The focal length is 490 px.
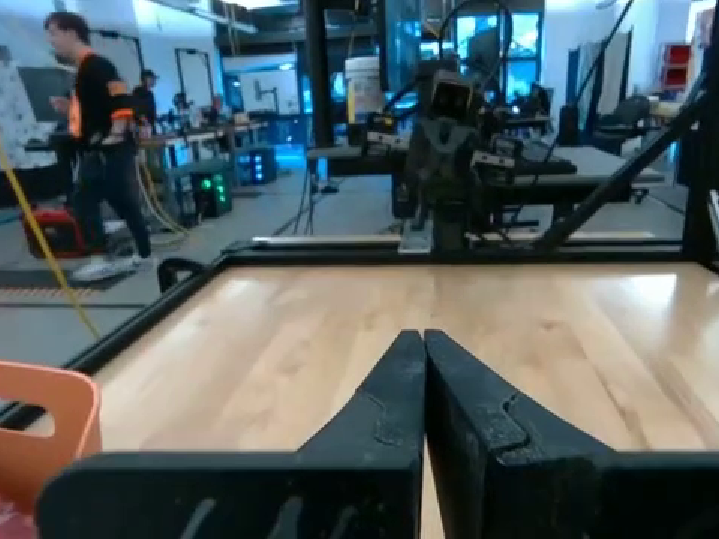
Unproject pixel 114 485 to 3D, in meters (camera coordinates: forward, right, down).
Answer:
(0.036, -0.018, 0.016)

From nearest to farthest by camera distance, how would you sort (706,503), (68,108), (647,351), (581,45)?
(706,503)
(647,351)
(68,108)
(581,45)

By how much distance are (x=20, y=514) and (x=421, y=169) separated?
44.2cm

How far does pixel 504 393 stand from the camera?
0.073 m

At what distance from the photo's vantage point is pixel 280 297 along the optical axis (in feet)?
2.162

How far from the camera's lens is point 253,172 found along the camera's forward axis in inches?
228.55

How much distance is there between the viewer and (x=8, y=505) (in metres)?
0.232

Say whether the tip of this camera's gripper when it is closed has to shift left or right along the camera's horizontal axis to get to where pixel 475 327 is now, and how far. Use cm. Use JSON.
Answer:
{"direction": "right", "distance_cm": 11.4}

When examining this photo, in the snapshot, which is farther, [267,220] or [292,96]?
[292,96]

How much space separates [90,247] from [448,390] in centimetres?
438.2

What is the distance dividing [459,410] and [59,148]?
463.4cm

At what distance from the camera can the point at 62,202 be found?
13.810ft

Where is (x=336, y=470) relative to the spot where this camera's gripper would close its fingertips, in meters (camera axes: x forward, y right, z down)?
(-0.074, -0.017, -0.006)

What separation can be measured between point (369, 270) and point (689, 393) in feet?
1.476

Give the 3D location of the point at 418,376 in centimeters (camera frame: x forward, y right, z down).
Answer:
(8.0, 1.0, 1.8)

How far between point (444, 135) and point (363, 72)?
868mm

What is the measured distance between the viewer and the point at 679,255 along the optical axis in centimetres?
68.6

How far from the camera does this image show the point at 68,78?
3.963m

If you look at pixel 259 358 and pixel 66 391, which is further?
pixel 259 358

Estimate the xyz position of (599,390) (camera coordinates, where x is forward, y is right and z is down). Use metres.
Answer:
(0.404, 0.207, 0.104)

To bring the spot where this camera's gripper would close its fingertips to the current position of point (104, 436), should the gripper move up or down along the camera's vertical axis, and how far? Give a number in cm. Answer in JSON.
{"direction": "down", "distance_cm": 11.4}

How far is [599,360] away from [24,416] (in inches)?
20.17

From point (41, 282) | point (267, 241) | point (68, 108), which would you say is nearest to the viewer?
point (267, 241)

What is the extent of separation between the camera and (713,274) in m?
0.626

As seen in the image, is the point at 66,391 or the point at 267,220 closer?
the point at 66,391

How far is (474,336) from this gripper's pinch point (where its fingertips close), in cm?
42.3

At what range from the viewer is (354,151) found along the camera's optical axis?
1108 mm
